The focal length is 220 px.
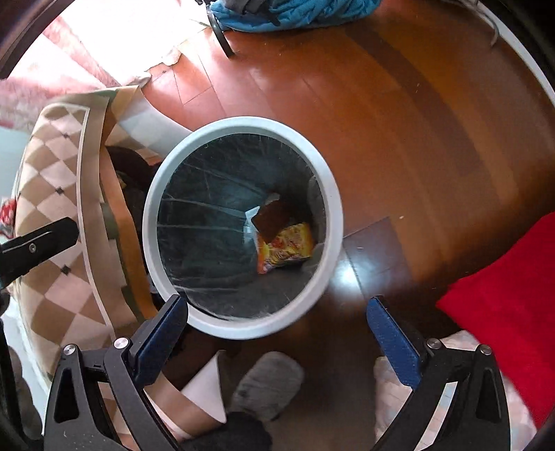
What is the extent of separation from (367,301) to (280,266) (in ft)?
0.716

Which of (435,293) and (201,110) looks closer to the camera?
(435,293)

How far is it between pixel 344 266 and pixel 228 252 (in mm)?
247

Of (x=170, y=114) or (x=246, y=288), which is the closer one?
(x=246, y=288)

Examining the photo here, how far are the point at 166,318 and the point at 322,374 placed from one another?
1.660 ft

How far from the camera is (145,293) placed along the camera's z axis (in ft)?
1.004

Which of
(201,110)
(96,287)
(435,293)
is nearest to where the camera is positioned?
(96,287)

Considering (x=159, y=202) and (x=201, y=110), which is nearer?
(x=159, y=202)

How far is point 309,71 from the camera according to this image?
0.503 metres

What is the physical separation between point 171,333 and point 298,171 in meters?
0.232

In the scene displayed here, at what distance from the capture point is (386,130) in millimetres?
444

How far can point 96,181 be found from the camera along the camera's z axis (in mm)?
269

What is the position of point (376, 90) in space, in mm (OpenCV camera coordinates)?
(266, -370, 455)

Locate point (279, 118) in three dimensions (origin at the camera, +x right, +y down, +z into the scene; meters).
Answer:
(0.006, -0.277, 0.511)

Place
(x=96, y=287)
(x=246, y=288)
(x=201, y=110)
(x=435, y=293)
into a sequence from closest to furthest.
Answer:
1. (x=96, y=287)
2. (x=246, y=288)
3. (x=435, y=293)
4. (x=201, y=110)

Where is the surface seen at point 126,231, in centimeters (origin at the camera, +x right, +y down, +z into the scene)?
(-25.9, 0.7, 30.3)

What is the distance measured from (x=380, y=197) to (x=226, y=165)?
1.098 feet

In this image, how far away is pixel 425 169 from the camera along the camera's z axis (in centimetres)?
41.5

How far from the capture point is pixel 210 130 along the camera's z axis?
0.233m

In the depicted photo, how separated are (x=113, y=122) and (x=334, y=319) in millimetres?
669

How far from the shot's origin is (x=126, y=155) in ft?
1.349

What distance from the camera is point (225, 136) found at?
0.244 m

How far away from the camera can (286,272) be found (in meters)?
0.360
